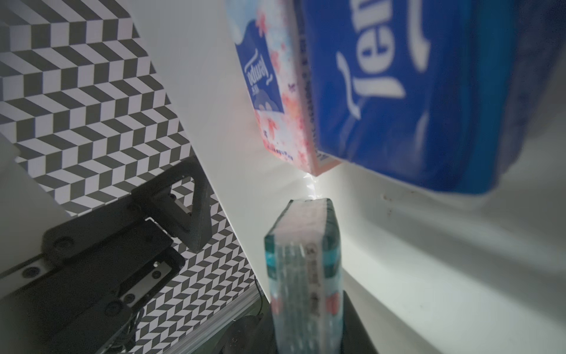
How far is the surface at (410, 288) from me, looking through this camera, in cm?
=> 10.2 centimetres
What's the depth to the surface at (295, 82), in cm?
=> 6.1 centimetres
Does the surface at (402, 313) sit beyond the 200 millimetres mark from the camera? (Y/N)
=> N
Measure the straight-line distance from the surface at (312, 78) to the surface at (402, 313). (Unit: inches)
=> 5.0 inches
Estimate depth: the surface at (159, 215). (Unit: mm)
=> 143 millimetres
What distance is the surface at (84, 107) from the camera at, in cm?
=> 32.5 centimetres
